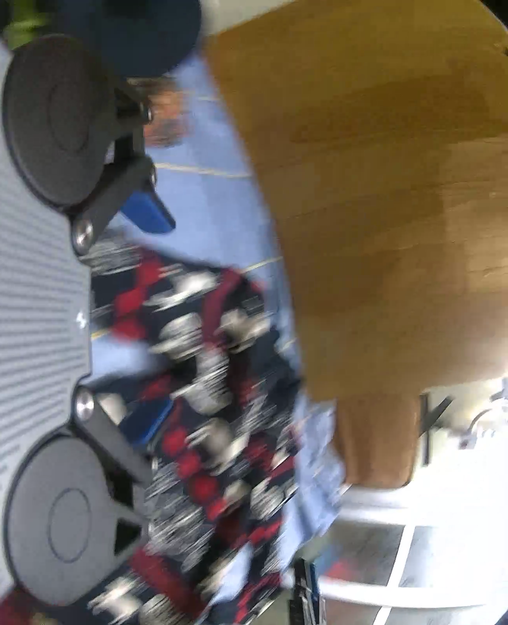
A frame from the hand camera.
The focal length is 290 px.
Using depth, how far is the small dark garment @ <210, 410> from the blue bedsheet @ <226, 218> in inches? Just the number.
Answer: 10.0
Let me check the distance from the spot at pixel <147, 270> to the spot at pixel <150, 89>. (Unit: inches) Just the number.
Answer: 7.1
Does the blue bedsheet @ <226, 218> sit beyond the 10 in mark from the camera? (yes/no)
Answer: yes
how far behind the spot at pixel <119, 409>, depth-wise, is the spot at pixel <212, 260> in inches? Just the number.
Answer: 5.5
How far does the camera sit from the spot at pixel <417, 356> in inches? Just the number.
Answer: 17.1
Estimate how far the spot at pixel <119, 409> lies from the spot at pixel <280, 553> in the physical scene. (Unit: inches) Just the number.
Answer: 17.5
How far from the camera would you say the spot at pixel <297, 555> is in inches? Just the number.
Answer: 20.7
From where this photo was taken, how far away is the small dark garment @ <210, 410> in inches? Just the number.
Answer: 12.2
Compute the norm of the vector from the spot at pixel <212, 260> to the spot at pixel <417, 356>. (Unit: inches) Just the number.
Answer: 14.7
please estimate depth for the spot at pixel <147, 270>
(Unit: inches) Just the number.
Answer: 10.5
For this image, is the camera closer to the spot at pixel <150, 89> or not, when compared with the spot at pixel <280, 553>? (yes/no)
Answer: yes
